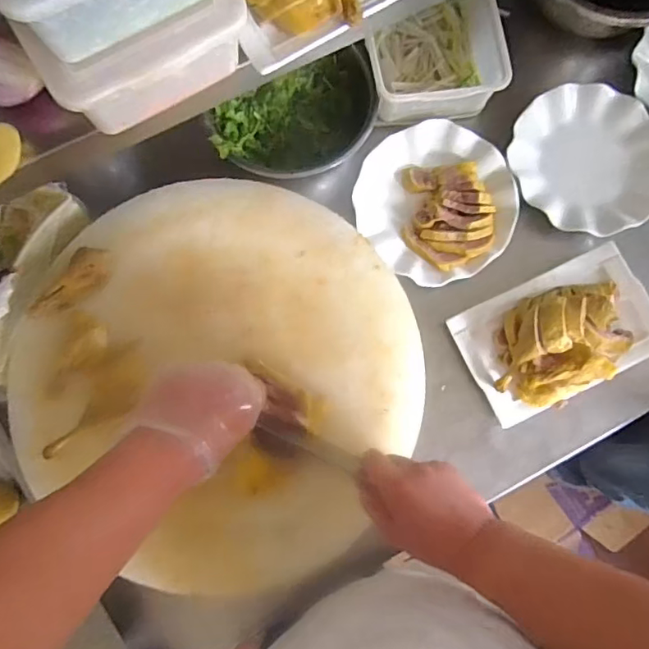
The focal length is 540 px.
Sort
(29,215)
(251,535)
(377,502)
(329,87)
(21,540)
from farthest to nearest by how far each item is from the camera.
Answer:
(329,87), (29,215), (251,535), (377,502), (21,540)

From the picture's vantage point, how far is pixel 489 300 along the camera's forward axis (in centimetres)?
69.1

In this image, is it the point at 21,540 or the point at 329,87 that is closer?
the point at 21,540

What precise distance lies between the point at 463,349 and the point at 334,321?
175 millimetres

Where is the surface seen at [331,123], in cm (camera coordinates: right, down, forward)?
(0.9, -27.6, 74.2)

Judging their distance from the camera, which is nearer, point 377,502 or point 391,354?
point 377,502

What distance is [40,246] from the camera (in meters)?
0.598

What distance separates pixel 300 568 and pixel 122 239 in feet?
1.358

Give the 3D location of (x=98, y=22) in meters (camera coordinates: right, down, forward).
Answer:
(-0.164, -0.220, 0.391)

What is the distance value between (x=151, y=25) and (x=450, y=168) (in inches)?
16.22

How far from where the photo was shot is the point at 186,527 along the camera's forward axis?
0.560m

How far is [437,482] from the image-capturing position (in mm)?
490

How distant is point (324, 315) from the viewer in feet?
2.068

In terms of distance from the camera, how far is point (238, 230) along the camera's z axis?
24.91 inches

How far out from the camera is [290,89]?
2.345ft

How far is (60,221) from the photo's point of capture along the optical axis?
0.610 m

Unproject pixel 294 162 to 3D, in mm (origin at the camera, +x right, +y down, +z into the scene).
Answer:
(-42, -220, 731)

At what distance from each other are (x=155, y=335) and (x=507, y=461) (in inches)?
17.76

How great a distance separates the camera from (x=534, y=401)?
0.660 metres

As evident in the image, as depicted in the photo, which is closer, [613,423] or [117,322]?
[117,322]

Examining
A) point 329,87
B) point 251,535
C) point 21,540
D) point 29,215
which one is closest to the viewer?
point 21,540

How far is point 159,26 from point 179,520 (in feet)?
1.506

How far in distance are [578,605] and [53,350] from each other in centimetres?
55.5
